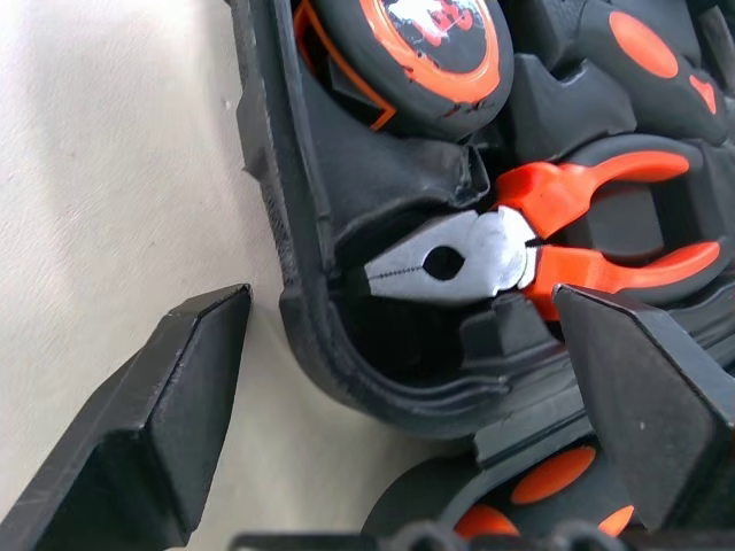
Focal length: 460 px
Q1. the depth at the pliers at pixel 540,235?
A1. 115 mm

Q2. I'd like to know the distance between the surface at 585,503 and the pliers at pixel 540,235.
A2. 67 mm

Q3. what is distance of the surface at 322,499 to the camera
A3. 108 mm

Q4. Camera distance of the surface at 507,367?
A4. 103 mm

